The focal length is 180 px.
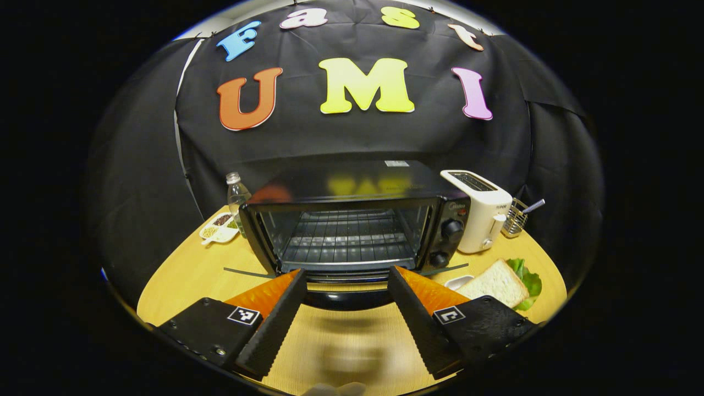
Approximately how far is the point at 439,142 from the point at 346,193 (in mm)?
530

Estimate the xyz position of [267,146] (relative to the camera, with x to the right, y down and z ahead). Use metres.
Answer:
(-0.298, -0.226, 0.554)

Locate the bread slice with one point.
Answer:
[494, 283]

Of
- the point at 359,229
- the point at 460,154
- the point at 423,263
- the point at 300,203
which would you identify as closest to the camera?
the point at 300,203

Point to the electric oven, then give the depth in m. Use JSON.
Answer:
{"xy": [352, 231], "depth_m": 0.365}

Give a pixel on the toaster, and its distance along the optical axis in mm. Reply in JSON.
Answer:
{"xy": [479, 211], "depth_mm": 262}

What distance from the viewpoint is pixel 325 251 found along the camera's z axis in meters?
0.318

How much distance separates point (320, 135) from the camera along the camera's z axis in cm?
55.0

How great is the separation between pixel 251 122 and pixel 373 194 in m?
0.590

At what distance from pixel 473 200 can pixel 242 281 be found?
0.490 meters

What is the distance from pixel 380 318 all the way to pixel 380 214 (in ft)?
0.891

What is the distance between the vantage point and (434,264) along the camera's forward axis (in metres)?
0.243

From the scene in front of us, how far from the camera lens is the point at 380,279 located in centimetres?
26.9

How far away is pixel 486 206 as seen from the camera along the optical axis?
0.250 metres

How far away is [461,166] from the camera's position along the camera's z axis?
59.3 cm

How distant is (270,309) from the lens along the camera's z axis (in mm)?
74

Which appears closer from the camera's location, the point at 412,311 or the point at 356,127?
the point at 412,311

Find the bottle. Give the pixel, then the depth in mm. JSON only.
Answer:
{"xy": [237, 194], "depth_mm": 300}

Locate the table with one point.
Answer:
(352, 341)

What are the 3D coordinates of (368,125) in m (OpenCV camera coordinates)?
(0.061, -0.295, 0.540)

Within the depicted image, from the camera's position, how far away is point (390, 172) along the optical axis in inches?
11.51

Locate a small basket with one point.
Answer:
(514,218)

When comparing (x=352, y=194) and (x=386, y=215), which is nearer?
(x=352, y=194)
